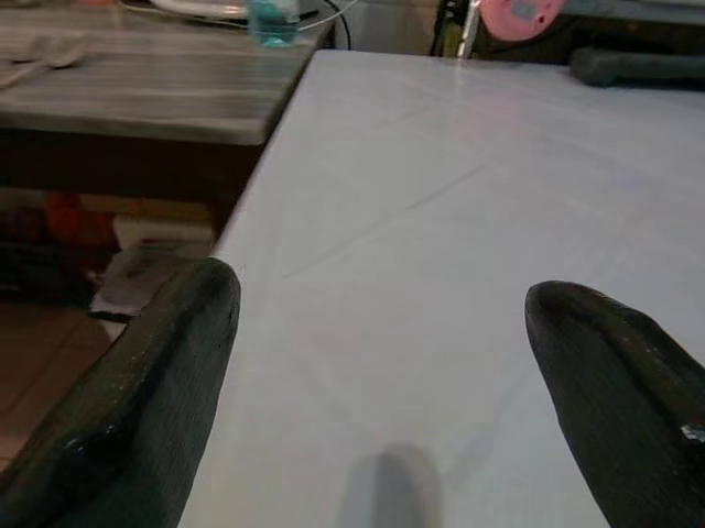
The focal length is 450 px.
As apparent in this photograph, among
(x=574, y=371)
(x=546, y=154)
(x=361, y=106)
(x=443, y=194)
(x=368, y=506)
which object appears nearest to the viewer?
(x=574, y=371)

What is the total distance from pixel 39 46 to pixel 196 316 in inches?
22.41

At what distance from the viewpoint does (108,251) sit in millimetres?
1005

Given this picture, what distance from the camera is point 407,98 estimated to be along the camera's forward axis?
0.432 m

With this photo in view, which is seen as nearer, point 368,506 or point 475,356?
point 368,506

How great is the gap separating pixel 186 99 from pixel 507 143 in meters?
0.277

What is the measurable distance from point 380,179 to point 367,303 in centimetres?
11.9

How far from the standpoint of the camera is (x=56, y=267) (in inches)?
40.91

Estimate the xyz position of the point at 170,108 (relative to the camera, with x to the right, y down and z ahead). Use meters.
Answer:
(-0.156, -0.131, 0.372)

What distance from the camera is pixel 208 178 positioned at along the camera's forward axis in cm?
38.5

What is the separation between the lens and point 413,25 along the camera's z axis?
883 millimetres

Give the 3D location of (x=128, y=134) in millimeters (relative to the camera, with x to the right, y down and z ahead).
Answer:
(-187, -107, 363)

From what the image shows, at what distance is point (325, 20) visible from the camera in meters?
0.683

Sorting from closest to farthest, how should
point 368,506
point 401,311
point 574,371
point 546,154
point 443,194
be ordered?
1. point 574,371
2. point 368,506
3. point 401,311
4. point 443,194
5. point 546,154

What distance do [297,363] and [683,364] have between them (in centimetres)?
12.4

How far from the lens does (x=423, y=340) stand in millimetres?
178

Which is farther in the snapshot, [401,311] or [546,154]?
[546,154]

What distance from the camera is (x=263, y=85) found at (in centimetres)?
42.9

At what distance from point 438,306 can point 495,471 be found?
2.94 inches

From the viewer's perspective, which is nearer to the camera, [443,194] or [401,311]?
[401,311]

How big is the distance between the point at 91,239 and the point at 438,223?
3.204 ft

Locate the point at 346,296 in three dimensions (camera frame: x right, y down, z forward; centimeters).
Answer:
(-0.4, 1.4, 19.7)

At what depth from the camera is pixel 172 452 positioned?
0.066 m
